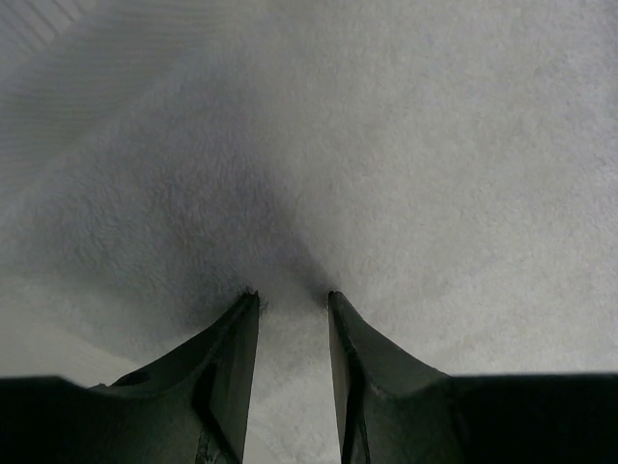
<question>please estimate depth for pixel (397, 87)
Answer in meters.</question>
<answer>0.118 meters.</answer>
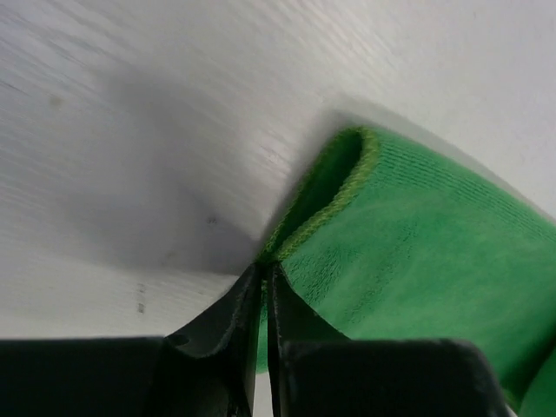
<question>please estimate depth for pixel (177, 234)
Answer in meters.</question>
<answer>0.129 meters.</answer>
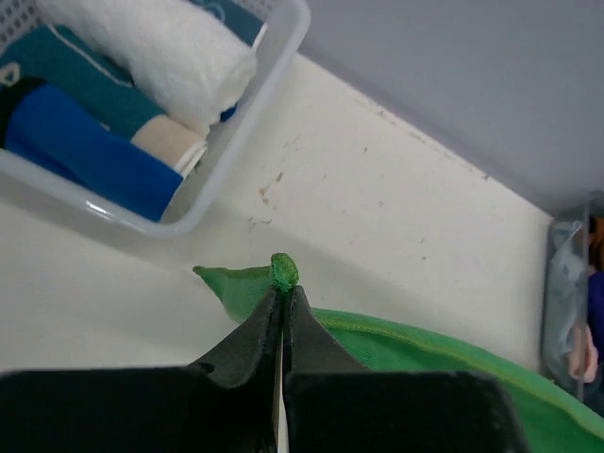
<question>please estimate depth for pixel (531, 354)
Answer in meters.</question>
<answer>0.613 meters.</answer>
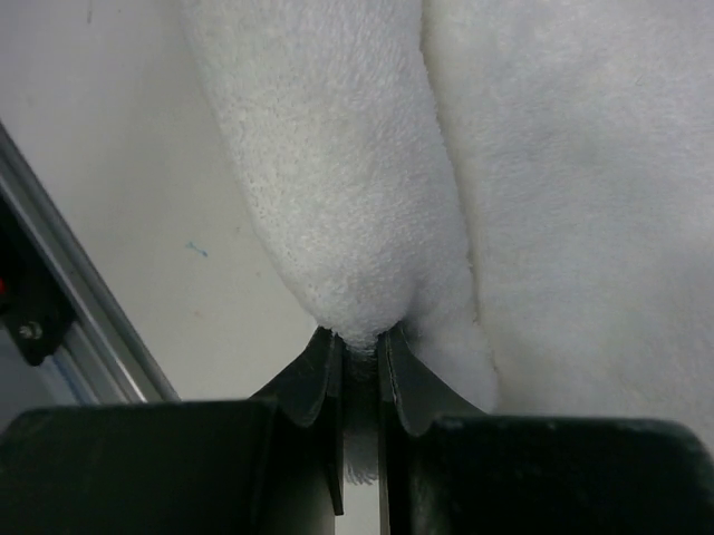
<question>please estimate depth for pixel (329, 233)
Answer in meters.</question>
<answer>0.115 meters.</answer>
